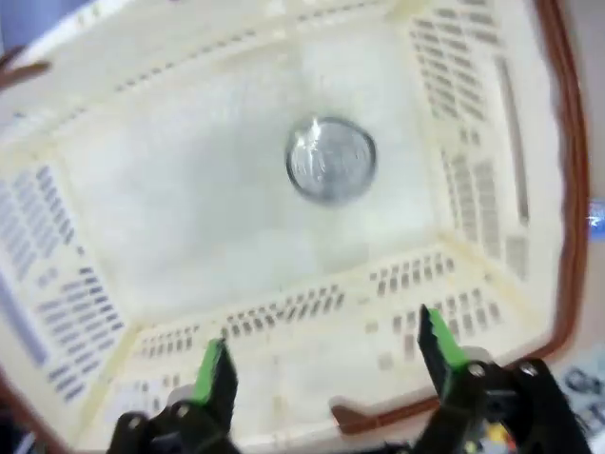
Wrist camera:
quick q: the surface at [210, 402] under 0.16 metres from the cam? yes
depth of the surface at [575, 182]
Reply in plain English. The camera's distance to the surface at [575, 182] comes out to 0.125 metres.
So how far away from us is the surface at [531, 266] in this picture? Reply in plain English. The scene depth at the surface at [531, 266] is 0.185 metres.
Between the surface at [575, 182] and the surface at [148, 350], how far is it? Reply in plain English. The distance from the surface at [148, 350] to the surface at [575, 182] is 0.377 metres.
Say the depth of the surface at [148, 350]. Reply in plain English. The scene depth at the surface at [148, 350] is 0.317 metres.
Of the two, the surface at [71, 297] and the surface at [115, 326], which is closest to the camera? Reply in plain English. Of the surface at [71, 297] and the surface at [115, 326], nearest the camera position is the surface at [71, 297].
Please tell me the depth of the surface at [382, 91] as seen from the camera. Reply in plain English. The surface at [382, 91] sits 0.296 metres from the camera.
